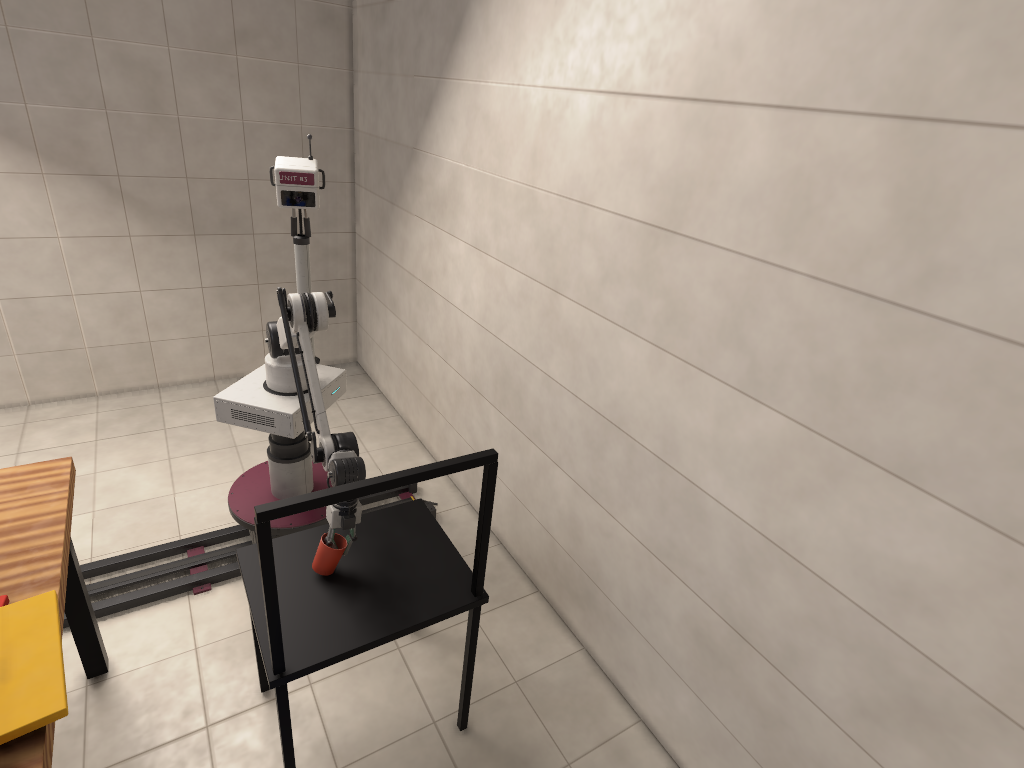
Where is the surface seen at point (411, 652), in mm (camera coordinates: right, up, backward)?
(-351, -937, -1986)

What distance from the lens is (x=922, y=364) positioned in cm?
101.1

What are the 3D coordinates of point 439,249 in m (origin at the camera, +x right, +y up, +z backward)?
(-0.332, 0.616, -2.605)

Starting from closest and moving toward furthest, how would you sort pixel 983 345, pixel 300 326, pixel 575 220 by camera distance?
pixel 983 345
pixel 300 326
pixel 575 220

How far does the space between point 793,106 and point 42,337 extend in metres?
3.549

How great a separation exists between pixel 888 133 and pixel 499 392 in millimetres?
1583

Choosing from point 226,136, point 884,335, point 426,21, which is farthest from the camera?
point 226,136

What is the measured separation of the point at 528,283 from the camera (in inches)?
79.95

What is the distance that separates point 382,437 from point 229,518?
907 millimetres

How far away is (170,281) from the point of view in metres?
3.174

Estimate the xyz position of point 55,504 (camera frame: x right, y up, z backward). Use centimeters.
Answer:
(-113.1, -29.8, -140.9)

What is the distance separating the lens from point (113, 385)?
10.667ft

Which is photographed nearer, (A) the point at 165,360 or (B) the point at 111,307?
(B) the point at 111,307

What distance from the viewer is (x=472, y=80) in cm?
214.2

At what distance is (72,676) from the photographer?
1780mm

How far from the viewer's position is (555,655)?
2038mm

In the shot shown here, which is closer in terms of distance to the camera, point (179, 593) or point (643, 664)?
point (643, 664)

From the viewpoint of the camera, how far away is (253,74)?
296.0 centimetres

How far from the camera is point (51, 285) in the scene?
114.23 inches

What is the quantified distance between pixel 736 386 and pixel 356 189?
2832 mm

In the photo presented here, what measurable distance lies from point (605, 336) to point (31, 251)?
290.5 centimetres

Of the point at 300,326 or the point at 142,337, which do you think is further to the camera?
the point at 142,337

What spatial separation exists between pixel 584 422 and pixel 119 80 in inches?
108.03
